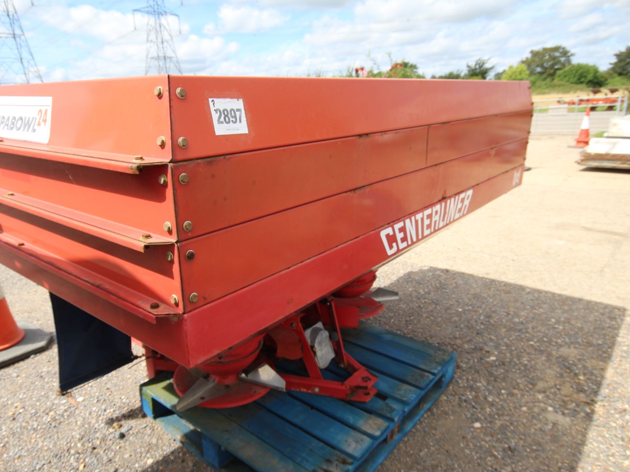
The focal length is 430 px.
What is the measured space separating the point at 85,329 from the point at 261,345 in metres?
1.03

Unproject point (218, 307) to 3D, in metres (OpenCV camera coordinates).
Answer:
(-0.31, 0.23, 1.35)

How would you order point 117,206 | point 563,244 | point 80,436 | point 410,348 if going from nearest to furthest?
point 117,206, point 80,436, point 410,348, point 563,244

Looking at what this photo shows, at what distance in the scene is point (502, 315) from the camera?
165 inches

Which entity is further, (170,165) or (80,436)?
(80,436)

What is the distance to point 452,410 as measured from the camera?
9.42 ft

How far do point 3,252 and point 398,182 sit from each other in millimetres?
2028

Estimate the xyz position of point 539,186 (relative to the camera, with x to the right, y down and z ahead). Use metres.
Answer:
(4.55, -1.02, 9.44)

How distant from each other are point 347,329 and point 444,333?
0.96 meters

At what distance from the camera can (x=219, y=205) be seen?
1287 mm

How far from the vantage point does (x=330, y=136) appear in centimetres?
168

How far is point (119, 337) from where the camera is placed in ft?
8.31

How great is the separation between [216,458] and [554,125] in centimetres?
1958

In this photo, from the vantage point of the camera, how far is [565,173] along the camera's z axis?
10.5 m

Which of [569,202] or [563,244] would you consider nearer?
[563,244]

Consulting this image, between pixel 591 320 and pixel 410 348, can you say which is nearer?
pixel 410 348

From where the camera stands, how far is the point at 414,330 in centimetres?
384

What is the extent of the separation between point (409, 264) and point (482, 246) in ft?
4.36

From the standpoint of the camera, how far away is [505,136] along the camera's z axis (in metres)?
3.23

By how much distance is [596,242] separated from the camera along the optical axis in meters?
6.11

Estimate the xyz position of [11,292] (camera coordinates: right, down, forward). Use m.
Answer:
(-3.25, 0.60, 4.34)

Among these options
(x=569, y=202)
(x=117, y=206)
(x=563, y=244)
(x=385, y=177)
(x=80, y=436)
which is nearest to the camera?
(x=117, y=206)

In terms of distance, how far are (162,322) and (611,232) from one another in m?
6.91
